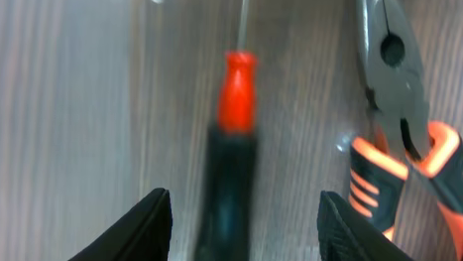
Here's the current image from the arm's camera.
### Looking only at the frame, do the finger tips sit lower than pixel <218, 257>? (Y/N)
N.

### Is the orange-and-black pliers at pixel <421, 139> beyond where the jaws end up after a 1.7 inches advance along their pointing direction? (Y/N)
N

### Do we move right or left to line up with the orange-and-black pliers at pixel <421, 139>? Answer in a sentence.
To reach the orange-and-black pliers at pixel <421, 139>, the hand has to go right.

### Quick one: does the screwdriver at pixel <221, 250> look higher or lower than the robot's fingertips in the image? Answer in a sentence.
The screwdriver at pixel <221, 250> is lower in the image.

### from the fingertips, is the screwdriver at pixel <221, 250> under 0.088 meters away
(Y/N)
Y

